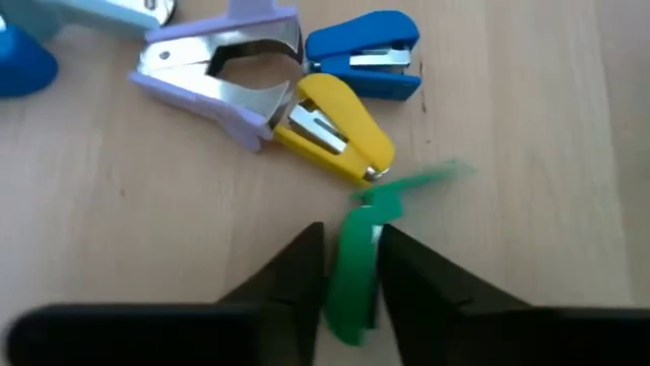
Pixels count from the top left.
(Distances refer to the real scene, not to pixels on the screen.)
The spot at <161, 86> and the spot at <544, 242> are 141 mm apart.
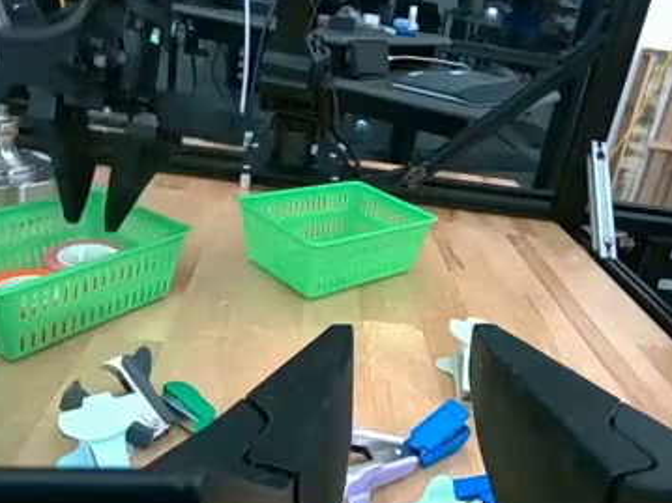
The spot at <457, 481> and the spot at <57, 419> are 217 mm apart.
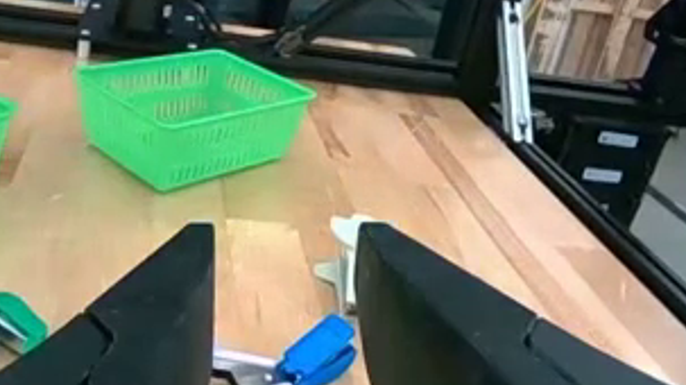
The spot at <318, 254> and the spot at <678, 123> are 573 mm apart.
